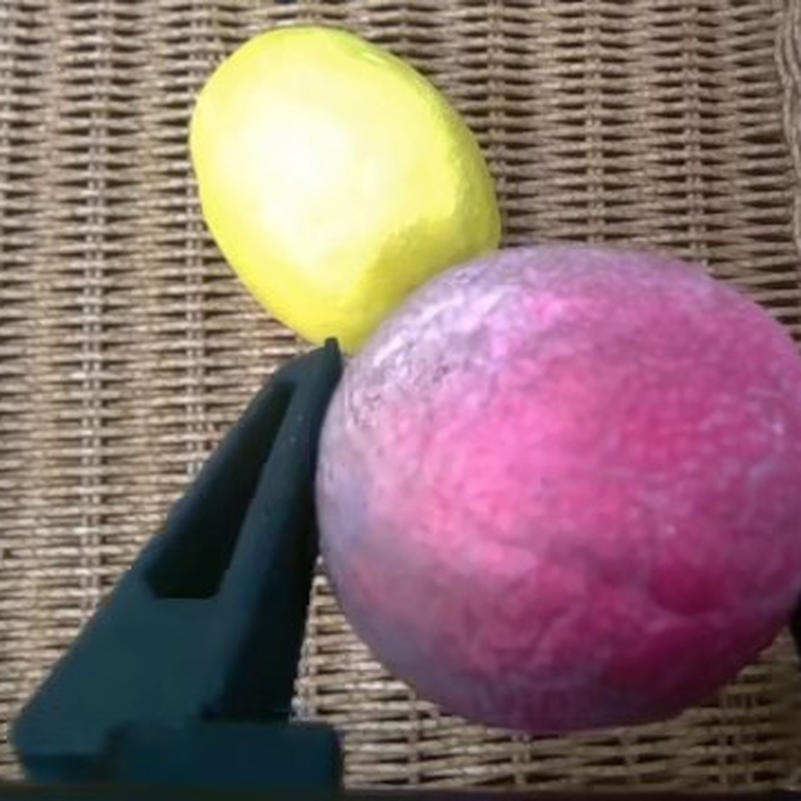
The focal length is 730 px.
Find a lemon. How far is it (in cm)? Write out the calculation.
Position in the image: (337, 156)
Opposite edges: (224, 251), (440, 95)
Span in pixels = sqrt((440 - 224)^2 + (251 - 95)^2) = 266 px
Real span ≈ 5.9 cm
Distance = focal length * real span / span in pixels = 730 * 5.9 / 266 = 16.2 cm
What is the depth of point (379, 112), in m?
0.150
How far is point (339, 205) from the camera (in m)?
0.147
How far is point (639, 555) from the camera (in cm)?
7.5
